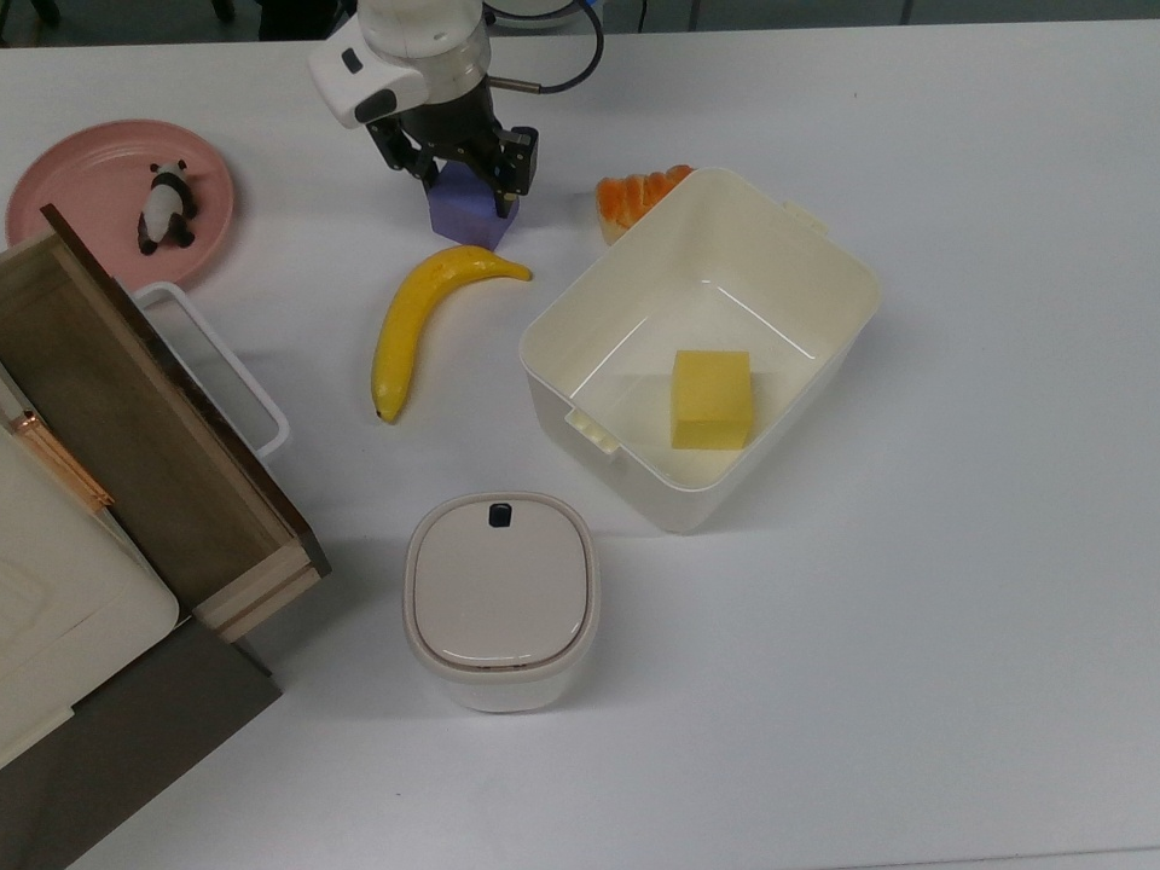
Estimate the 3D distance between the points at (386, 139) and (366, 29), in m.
0.16
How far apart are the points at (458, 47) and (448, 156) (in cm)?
15.3
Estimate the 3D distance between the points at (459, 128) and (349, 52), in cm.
10.0
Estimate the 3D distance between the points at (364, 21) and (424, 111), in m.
0.08
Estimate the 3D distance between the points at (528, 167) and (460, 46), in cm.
14.6
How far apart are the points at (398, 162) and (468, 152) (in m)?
0.08
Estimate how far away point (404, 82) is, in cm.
76.2
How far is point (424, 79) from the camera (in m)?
0.77
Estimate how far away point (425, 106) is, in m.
0.81
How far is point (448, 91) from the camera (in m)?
0.78
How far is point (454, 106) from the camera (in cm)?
80.8
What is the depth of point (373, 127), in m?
0.88
